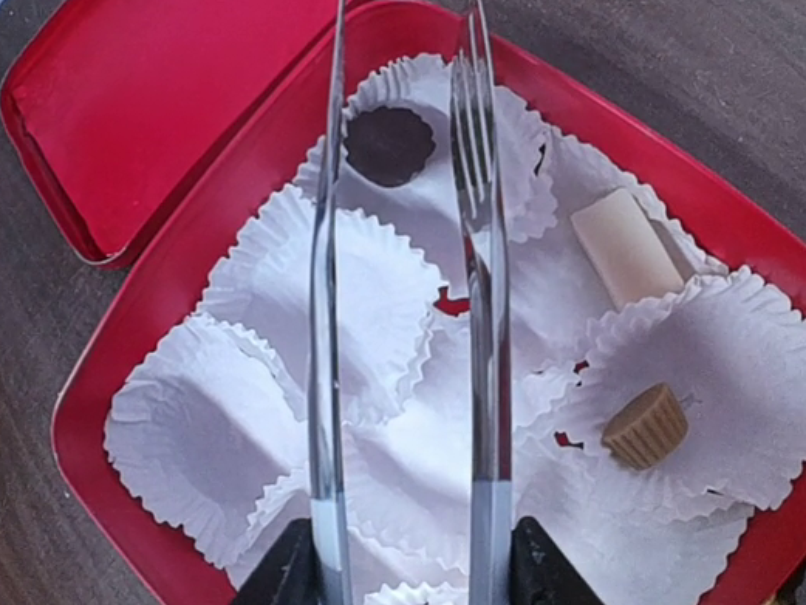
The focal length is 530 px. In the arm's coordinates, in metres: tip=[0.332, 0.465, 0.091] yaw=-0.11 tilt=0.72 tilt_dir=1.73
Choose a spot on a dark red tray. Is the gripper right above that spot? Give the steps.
Dark red tray: pixel (189, 23)
Going straight down, the gripper lands at: (460, 491)
Gap right in the picture ≈ -0.129 m
Gap up in the picture ≈ 0.210 m
Picture right, in the arm's axes = (cos(yaw), sin(yaw)) = (cos(-0.11), sin(-0.11)) = (0.994, -0.110)
Picture up, in the arm's axes = (-sin(yaw), cos(yaw)) = (0.110, 0.994)
Move = gap right × picture right + gap up × picture up = -0.129 × (0.994, -0.110) + 0.210 × (0.110, 0.994) = (-0.105, 0.223) m
Goal = tip + move = (0.332, 0.465) + (-0.105, 0.223) = (0.227, 0.688) m
Length of the move = √((-0.105)² + 0.223²) = 0.246 m
Lined up (within 0.02 m)? 0.246 ≥ 0.02, so no
